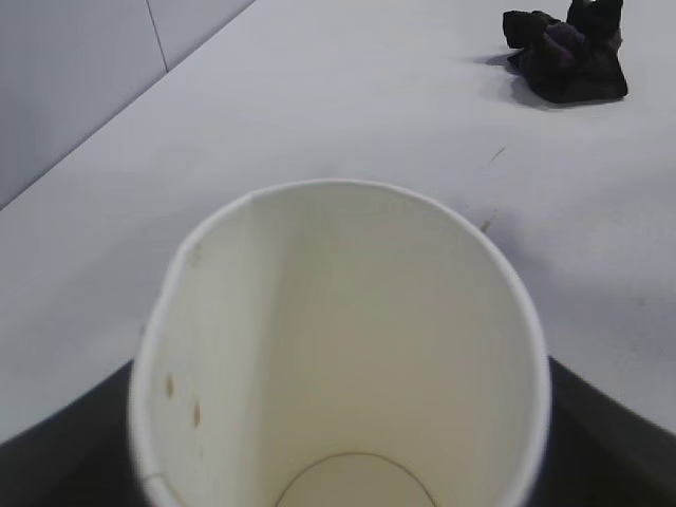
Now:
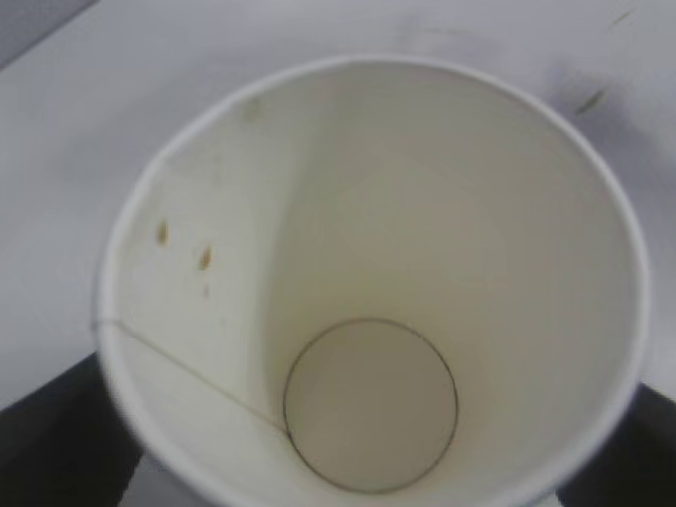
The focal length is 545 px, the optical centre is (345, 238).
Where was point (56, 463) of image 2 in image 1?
on the gripper
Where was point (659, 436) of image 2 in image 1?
on the gripper
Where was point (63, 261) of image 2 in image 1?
hidden
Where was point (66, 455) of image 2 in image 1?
on the gripper
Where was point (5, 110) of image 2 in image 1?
out of view
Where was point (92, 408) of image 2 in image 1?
on the gripper
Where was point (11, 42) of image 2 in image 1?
out of view
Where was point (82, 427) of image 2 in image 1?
on the gripper
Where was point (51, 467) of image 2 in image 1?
on the gripper
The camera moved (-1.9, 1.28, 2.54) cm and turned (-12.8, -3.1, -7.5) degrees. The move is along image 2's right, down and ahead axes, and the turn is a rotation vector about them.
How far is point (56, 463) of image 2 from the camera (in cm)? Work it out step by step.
In image 1: it moves with the camera, so can't triangulate
Depth ≈ 8.4 cm
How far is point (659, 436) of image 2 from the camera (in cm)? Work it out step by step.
In image 1: it moves with the camera, so can't triangulate
Depth ≈ 7.8 cm
